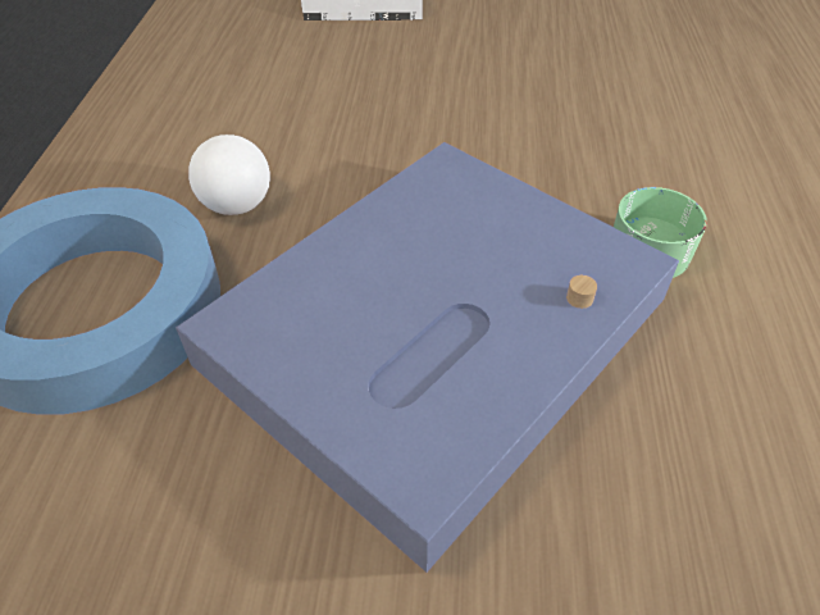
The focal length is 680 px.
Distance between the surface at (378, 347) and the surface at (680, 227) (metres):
0.17 m
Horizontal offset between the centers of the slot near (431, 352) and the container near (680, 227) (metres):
0.14 m
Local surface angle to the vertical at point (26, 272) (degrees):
0°
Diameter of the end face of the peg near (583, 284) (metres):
0.01 m
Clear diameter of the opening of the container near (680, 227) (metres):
0.04 m
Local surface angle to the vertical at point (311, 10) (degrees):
0°
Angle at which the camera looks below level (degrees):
49°
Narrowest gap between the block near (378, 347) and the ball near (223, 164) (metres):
0.05 m
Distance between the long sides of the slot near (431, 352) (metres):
0.02 m
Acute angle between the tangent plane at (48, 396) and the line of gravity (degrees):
0°
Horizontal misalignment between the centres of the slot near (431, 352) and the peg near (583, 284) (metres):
0.07 m
